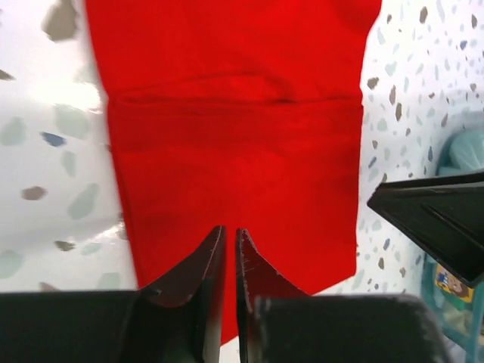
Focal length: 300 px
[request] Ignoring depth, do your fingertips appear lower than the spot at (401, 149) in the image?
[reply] yes
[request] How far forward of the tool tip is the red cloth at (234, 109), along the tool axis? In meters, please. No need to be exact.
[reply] 0.10 m
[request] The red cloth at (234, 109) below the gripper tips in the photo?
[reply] no
